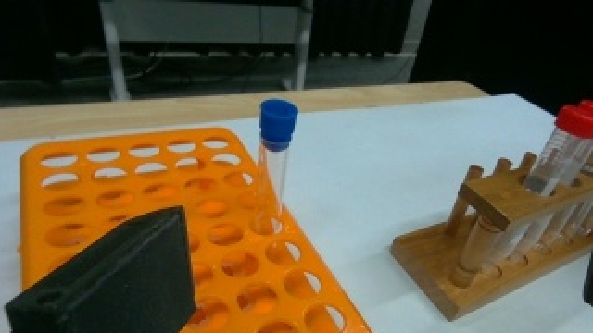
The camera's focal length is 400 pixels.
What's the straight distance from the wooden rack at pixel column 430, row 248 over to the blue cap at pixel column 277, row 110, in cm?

15 centimeters

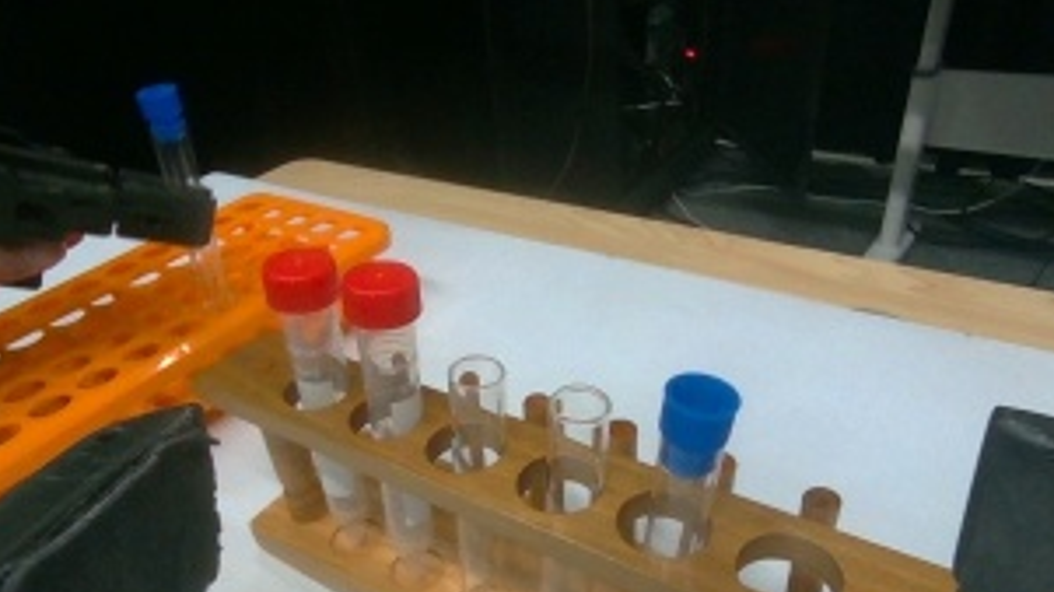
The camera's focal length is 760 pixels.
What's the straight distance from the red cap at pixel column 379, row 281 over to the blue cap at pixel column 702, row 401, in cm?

9 centimeters

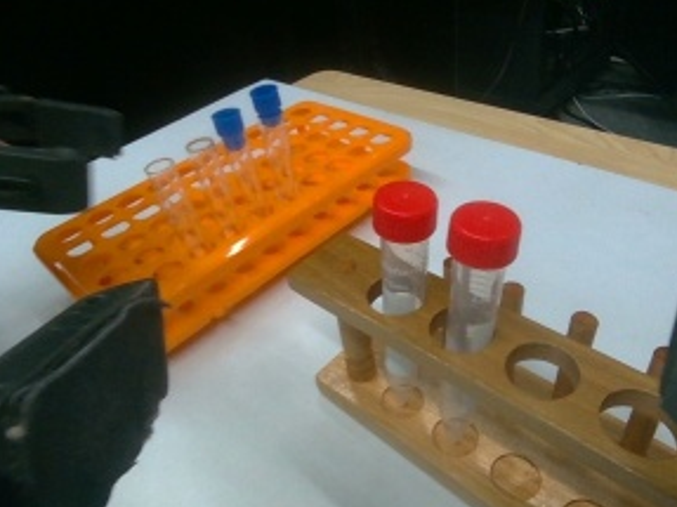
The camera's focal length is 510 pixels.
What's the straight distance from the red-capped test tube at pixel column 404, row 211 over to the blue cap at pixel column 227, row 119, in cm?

16 centimeters

